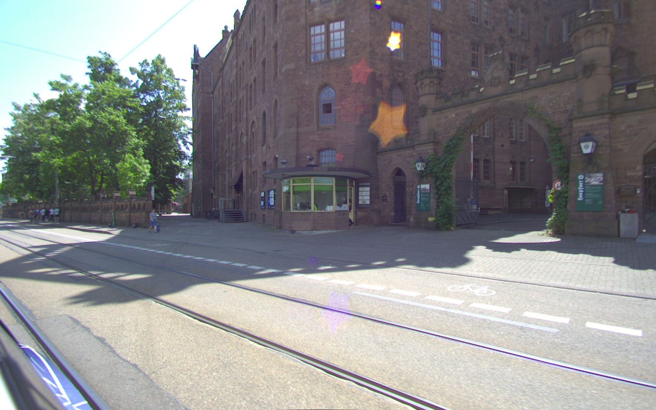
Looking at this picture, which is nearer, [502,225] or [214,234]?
[502,225]

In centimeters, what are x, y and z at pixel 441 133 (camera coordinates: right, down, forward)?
(564, -326, 1618)

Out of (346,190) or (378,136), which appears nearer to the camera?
(346,190)

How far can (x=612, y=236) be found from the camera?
11.0 metres

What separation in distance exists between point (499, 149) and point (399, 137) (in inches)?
413

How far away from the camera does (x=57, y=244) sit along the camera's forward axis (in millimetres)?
16627

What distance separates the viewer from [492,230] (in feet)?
47.8

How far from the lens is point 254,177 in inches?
1176

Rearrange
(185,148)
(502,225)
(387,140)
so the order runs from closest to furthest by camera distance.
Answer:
(502,225), (387,140), (185,148)

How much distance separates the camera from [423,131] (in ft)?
54.4

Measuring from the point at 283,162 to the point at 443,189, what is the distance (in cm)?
971

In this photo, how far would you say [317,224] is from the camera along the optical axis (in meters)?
16.7

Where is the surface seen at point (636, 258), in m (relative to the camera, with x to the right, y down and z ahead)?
(7.60, 1.28, 8.26)

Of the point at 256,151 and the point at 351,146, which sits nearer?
the point at 351,146

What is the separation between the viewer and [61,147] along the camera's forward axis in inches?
1282

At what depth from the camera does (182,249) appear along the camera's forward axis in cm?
1366

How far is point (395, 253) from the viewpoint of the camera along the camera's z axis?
10.6 meters

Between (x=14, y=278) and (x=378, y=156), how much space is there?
15705 mm

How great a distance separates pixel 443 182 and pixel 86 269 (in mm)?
13925

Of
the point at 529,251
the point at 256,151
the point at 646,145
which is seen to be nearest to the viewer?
the point at 529,251

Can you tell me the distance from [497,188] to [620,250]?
50.6 ft

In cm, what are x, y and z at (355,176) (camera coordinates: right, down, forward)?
(171, -142, 1792)

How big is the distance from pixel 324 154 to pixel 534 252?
1311 cm
